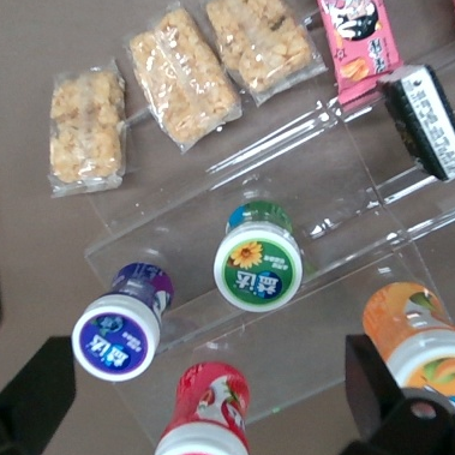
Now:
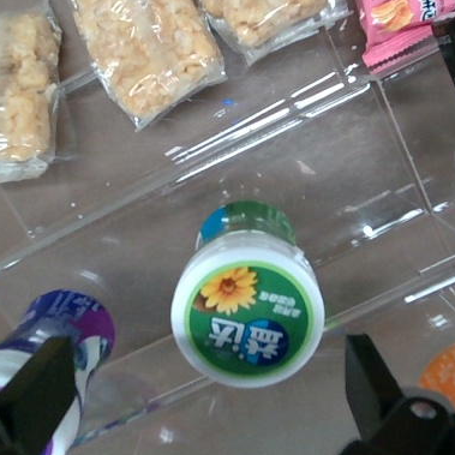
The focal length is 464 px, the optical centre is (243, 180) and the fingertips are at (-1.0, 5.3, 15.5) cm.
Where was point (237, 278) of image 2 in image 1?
[251, 248]
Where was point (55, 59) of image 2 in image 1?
[122, 102]
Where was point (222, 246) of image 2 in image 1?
[242, 230]
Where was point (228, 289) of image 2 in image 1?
[246, 254]
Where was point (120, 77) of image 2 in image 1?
[169, 116]
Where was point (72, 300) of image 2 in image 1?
[146, 268]
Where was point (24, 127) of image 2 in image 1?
[106, 154]
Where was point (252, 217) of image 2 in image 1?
[262, 212]
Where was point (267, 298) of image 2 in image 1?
[268, 259]
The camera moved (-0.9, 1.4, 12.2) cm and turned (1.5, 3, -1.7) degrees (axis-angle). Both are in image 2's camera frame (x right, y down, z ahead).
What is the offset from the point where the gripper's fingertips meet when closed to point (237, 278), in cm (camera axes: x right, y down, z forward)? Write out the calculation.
Same point in image 1: (251, 248)
Lens distortion: small, but the parallax is too slight for a reliable depth
Depth ≈ 16.2 cm
Right of the camera = (x - centre x) * depth / focal length = (237 - 243) * 16.2 / 464 = -0.2 cm
Down from the camera = (y - centre y) * depth / focal length = (278 - 180) * 16.2 / 464 = 3.4 cm
Offset = (right, down, depth) - fingertips = (-0.2, 3.4, 16.2) - (-1.0, 5.3, 15.5) = (0.8, -1.9, 0.7) cm
Between the fingers? maybe
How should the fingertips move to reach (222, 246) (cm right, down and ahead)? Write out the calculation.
Same point in image 1: (242, 230)
Lens distortion: small
Without the rotation = (242, 230) rotated by (-1.5, -3, 1.7) degrees = (216, 242)
Parallax in x = 216 - 222 = -6 px, too small to triangulate
Depth ≈ 16.8 cm
Right of the camera = (x - centre x) * depth / focal length = (222 - 243) * 16.8 / 464 = -0.8 cm
Down from the camera = (y - centre y) * depth / focal length = (246 - 180) * 16.8 / 464 = 2.4 cm
Offset = (right, down, depth) - fingertips = (-0.8, 2.4, 16.8) - (-1.0, 5.3, 15.5) = (0.2, -2.9, 1.3) cm
Between the fingers? no
